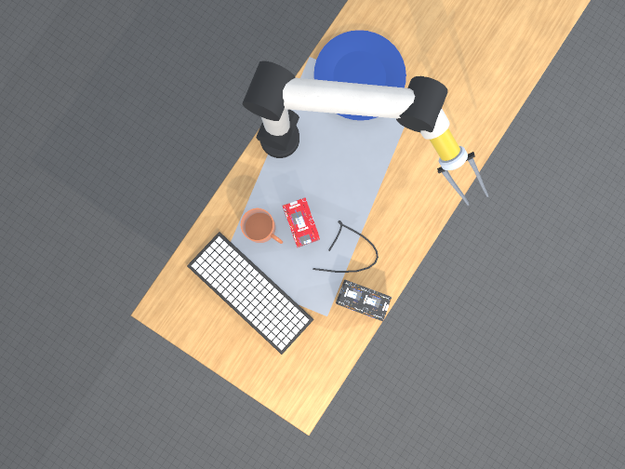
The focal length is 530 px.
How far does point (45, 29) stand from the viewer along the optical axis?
7.708ft

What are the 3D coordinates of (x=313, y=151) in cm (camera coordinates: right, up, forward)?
(0.4, 23.6, 149.9)

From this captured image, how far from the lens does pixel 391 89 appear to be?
3.672 ft

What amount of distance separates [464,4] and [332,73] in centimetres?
44.1

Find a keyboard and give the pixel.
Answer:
(250, 292)

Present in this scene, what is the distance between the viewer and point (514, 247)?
2.309 meters

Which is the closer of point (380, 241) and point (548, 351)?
point (380, 241)

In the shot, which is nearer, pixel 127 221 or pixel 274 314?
pixel 274 314

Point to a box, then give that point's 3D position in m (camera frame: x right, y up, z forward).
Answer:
(300, 222), at (-0.031, 0.031, 1.408)

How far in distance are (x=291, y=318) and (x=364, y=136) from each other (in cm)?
55.3

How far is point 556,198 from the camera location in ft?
7.637

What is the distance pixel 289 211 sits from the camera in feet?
4.624

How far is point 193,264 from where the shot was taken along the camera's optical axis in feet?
4.773

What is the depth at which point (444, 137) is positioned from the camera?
1176mm

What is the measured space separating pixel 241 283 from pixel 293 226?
0.713 ft

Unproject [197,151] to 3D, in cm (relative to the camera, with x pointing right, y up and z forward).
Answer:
(-50.4, 36.5, 232.0)

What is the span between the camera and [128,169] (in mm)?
2310

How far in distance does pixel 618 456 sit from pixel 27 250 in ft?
8.814

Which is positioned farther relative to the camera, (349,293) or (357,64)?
(357,64)
